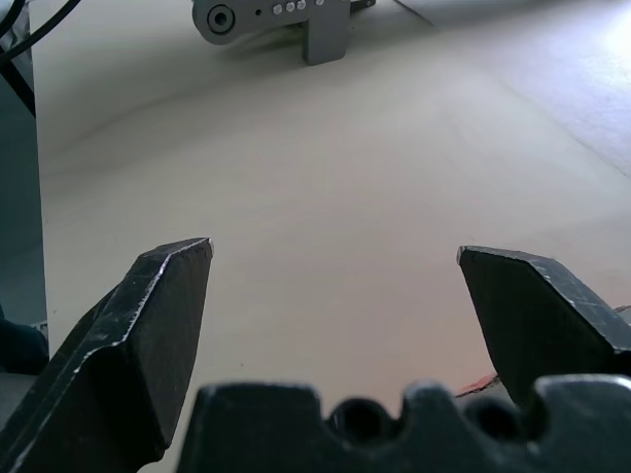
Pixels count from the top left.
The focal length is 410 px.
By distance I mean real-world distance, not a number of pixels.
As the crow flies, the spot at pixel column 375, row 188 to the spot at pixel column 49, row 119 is 0.242 m.
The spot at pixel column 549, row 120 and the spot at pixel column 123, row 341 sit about 0.341 m from each other.
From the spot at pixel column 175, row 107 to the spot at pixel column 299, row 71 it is 0.111 m.
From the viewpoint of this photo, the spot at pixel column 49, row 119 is 0.291 m away.
